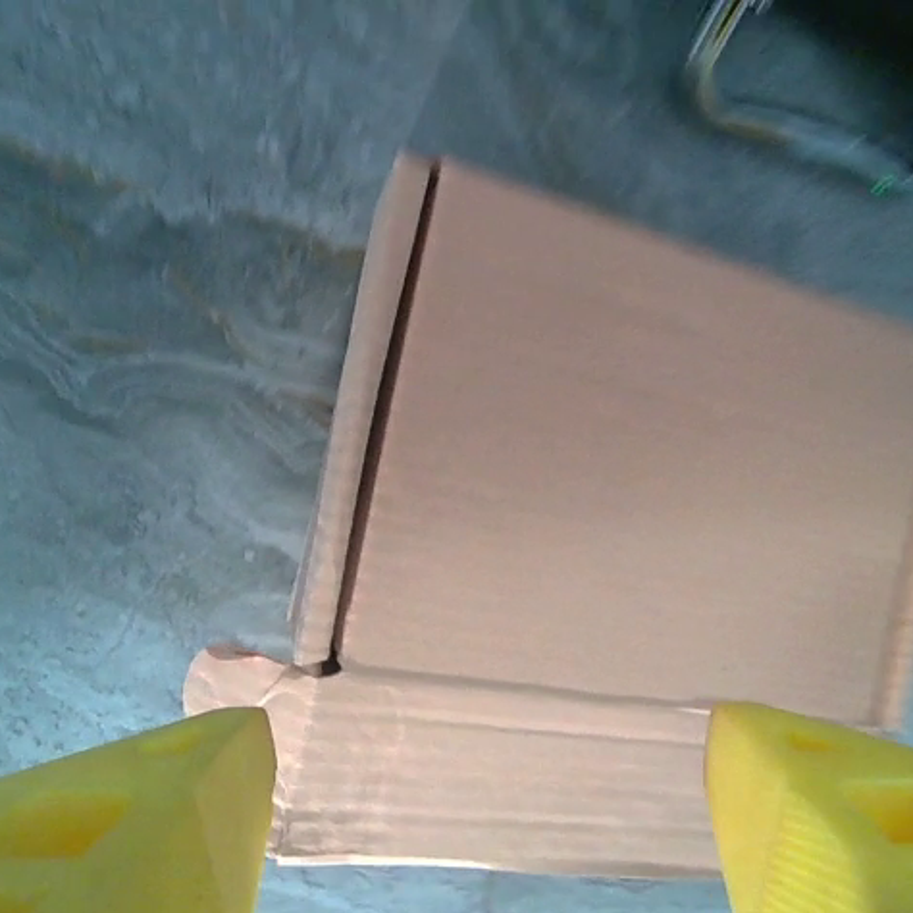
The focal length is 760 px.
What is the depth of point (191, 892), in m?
0.070
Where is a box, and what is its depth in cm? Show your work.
Position in the image: (634, 480)
Endpoints: (482, 866), (705, 254)
Span in pixels = sqrt((705 - 482)^2 + (866 - 254)^2) = 651 px
Actual span: about 14.0 cm
Depth = focal length * actual span / span in pixels = 760 * 14.0 / 651 = 16.3 cm
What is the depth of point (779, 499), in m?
0.177
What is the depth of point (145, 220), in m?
0.169
